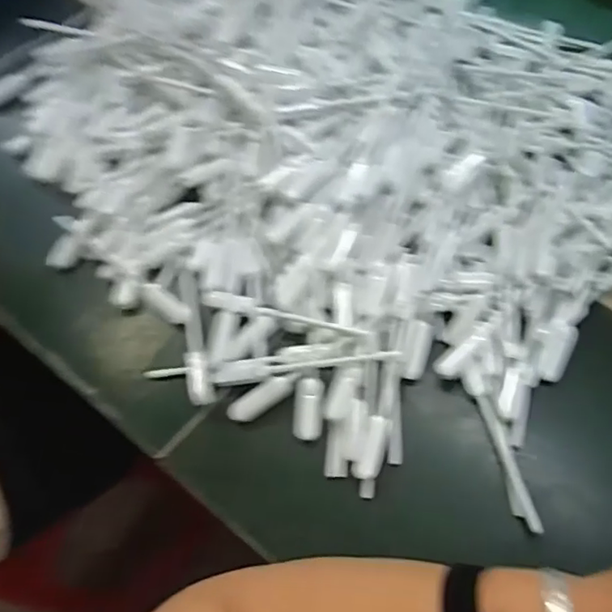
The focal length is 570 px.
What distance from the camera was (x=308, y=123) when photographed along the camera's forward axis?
51.3 cm

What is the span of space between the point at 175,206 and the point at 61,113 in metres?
0.167

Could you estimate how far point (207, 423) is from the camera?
0.443m

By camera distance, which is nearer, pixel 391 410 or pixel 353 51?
pixel 391 410

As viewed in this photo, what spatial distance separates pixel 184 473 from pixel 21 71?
456 mm

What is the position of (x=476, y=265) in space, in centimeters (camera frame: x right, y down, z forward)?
(13.4, -3.2, 43.2)

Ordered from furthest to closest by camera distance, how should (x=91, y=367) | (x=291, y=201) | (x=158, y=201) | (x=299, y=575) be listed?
(x=91, y=367)
(x=158, y=201)
(x=291, y=201)
(x=299, y=575)

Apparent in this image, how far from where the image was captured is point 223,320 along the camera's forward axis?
1.505 feet

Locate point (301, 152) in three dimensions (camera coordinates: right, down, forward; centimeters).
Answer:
(0.2, -12.7, 50.3)

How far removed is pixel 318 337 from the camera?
43.5 centimetres

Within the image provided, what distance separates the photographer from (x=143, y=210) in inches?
21.04

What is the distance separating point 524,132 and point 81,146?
15.92 inches

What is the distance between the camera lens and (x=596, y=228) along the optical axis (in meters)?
0.408

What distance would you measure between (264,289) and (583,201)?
0.265 meters

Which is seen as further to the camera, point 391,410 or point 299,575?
point 391,410

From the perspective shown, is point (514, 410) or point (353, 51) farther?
point (353, 51)

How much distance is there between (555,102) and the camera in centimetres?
49.4

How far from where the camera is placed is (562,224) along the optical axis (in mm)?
416

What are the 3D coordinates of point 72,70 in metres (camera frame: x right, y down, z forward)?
(-0.218, -0.228, 0.643)

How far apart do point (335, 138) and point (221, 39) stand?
146 millimetres

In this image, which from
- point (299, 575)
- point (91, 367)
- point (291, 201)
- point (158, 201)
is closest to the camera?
point (299, 575)

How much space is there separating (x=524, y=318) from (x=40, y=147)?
0.466m

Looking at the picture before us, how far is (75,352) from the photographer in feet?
2.275
